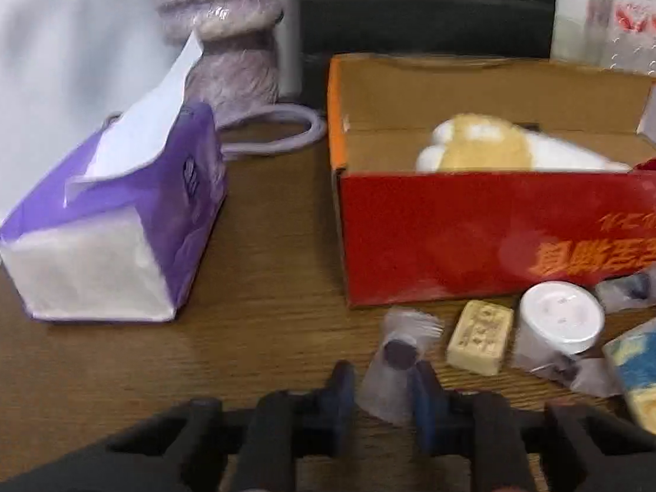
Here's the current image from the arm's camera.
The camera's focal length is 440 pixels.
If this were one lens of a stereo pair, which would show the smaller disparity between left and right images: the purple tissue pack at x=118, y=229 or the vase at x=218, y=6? The vase
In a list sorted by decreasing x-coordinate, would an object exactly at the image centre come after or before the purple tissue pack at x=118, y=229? Before
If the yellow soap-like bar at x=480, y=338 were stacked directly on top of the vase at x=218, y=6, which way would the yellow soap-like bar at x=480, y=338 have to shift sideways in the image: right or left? Left
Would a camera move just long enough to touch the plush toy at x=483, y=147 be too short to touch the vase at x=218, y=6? Yes
